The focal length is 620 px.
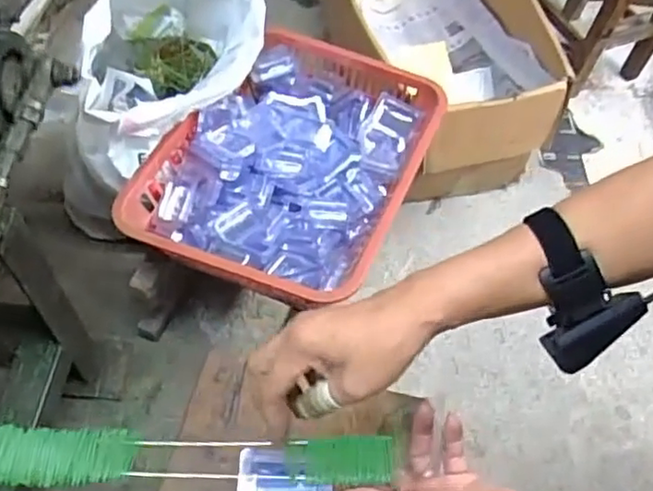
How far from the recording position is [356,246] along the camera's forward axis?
3.461 feet

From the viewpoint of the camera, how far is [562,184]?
1.60m

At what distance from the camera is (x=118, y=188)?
1.00 m

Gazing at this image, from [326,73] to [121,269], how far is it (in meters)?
0.59

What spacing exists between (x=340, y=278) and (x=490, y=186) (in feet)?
2.25

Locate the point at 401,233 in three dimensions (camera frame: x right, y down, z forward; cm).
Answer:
(17.5, -2.9, 144.7)

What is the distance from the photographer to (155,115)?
2.944 ft

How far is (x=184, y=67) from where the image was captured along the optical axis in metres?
1.19

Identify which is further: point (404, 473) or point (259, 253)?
point (259, 253)

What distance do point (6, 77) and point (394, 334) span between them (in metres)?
0.60

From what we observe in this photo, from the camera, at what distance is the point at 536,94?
1.25 metres

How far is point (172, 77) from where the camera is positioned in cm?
118.1

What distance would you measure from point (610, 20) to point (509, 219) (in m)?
0.56

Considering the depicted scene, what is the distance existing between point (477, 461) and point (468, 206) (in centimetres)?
62.9

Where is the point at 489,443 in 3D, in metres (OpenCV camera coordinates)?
(0.302, 0.367, 1.155)

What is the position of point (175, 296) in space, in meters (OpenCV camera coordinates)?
(-0.303, 0.103, 1.252)

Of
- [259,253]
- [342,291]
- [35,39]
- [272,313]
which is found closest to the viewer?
[342,291]

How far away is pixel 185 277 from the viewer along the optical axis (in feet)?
4.08

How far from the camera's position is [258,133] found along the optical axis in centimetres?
105.2

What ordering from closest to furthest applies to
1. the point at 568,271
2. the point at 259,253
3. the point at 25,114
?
1. the point at 568,271
2. the point at 25,114
3. the point at 259,253

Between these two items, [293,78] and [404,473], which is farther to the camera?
[293,78]

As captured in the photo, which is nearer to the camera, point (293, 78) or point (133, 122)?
point (133, 122)

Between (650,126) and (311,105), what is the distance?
124.3cm
